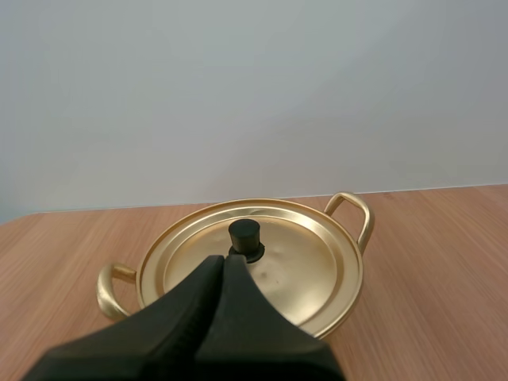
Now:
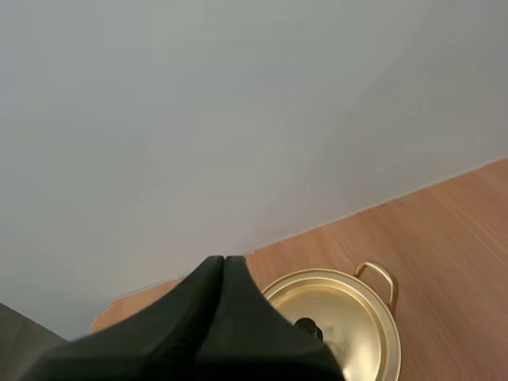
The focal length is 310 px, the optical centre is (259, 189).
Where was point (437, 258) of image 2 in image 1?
[422, 247]
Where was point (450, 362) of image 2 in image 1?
[418, 348]
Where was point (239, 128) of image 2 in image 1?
[241, 32]
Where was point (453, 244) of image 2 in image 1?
[443, 239]
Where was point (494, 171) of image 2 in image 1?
[497, 191]
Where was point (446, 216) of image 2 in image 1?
[439, 215]
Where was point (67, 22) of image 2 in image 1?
out of view
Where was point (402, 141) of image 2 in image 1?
[406, 123]
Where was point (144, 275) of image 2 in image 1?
[80, 192]
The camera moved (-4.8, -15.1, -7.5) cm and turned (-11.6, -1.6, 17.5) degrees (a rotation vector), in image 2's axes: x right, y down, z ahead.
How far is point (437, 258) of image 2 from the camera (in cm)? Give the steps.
Same point in image 1: (422, 247)
Lens distortion: small
Corrected for the turn = (422, 247) rotated by (11.6, 1.6, -17.5) degrees = (433, 131)
Shift in y = 131 - 258 = -127 px
Pixels from centre = 131 - 189 = -58 px
Depth = (focal length · move down - pixels from centre · move ahead) / shift = (310 · (-15.1) - (-58) · (-7.5)) / (-127) = (-4681 - 435) / (-127) = -5116 / (-127) = 40.3 cm
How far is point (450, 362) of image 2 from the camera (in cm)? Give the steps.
Same point in image 1: (418, 348)
Lens distortion: small
Corrected for the turn = (418, 348) rotated by (11.6, 1.6, -17.5) degrees = (448, 226)
Shift in y = 226 - 362 = -136 px
Pixels from centre = 226 - 189 = 37 px
Depth = (focal length · move down - pixels from centre · move ahead) / shift = (310 · (-15.1) - 37 · (-7.5)) / (-136) = (-4681 - (-277.5)) / (-136) = -4403.5 / (-136) = 32.4 cm
